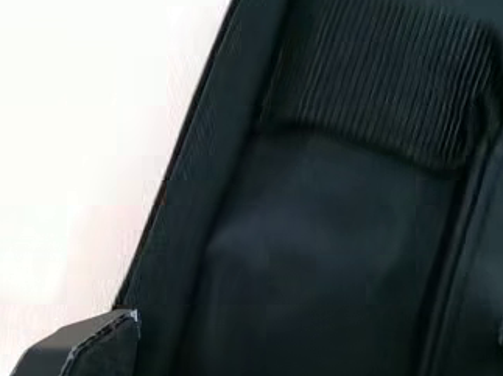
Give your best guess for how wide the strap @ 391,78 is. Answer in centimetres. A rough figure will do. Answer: 4 centimetres
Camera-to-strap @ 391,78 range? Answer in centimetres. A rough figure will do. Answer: 11 centimetres
